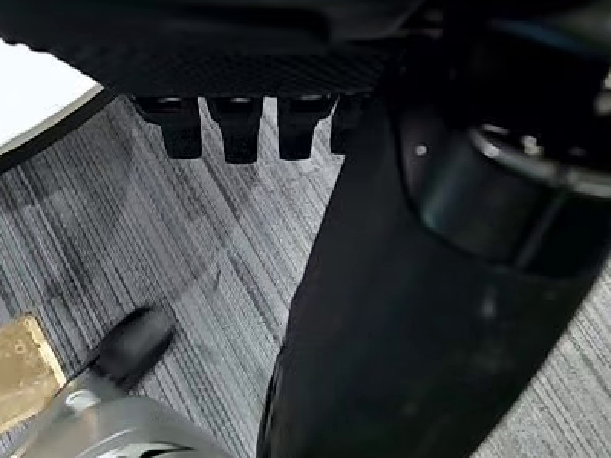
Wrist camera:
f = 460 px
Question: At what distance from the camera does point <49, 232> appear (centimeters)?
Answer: 59.4 centimeters

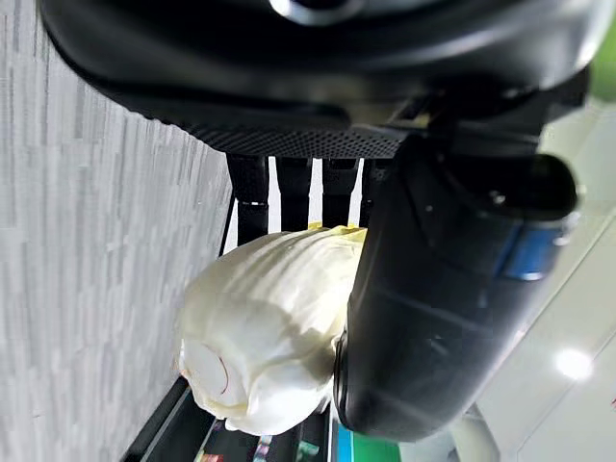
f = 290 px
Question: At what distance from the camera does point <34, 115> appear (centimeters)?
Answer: 80.4 centimeters

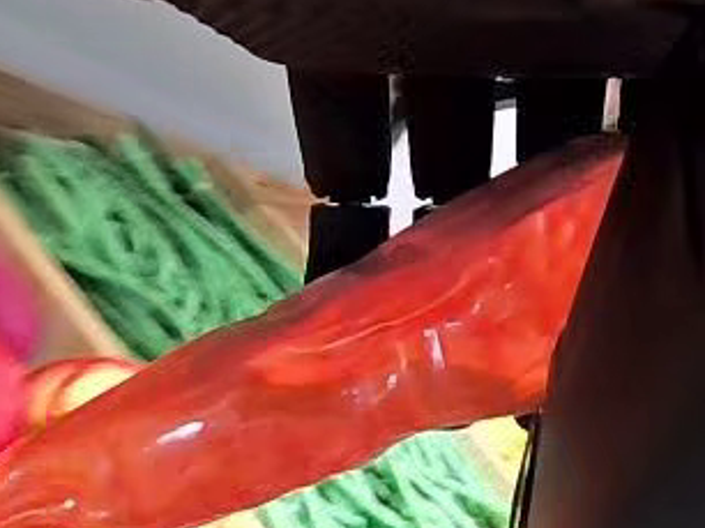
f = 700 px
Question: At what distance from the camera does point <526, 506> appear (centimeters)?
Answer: 8.9 centimeters

